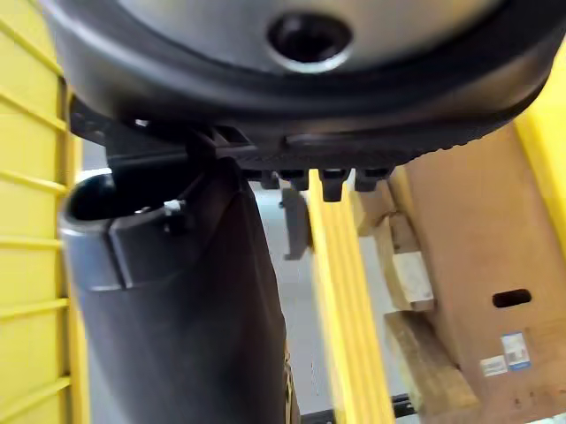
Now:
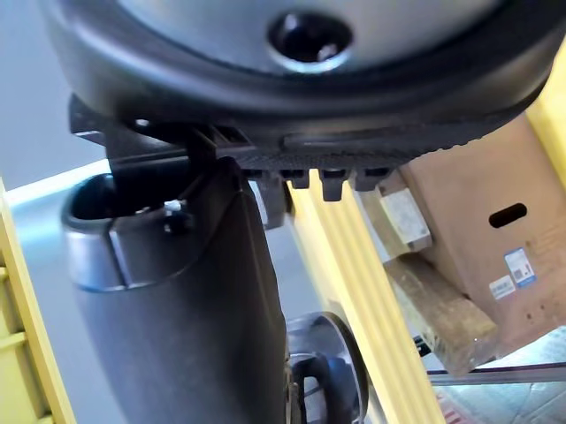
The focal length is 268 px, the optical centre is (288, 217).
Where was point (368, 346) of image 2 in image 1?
[347, 387]
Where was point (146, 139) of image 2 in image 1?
moved
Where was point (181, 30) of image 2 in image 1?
on the gripper
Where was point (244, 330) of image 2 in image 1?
on the gripper
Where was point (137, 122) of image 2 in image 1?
on the gripper
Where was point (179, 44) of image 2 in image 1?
on the gripper
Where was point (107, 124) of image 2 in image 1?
on the gripper
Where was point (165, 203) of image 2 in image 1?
on the gripper
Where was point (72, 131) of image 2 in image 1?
on the gripper
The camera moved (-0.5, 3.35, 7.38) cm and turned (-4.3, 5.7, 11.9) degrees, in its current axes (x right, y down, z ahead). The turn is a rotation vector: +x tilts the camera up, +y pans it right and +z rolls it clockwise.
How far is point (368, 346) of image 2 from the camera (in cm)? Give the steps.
In image 1: (347, 387)
Lens distortion: small
Corrected for the turn = (347, 387) rotated by (4.3, -5.7, -11.9) degrees = (347, 345)
Shift in x = 347 - 368 = -21 px
Pixels from centre = 347 - 288 = 59 px
Depth = (focal length · move right - pixels from centre · move ahead) / shift = (268 · (-0.5) - 59 · 7.38) / (-21) = (-134 - 435.42) / (-21) = -569.42 / (-21) = 27.1 cm
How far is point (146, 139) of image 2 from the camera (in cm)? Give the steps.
In image 1: it moved, so can't triangulate
Estimated depth ≈ 5.9 cm
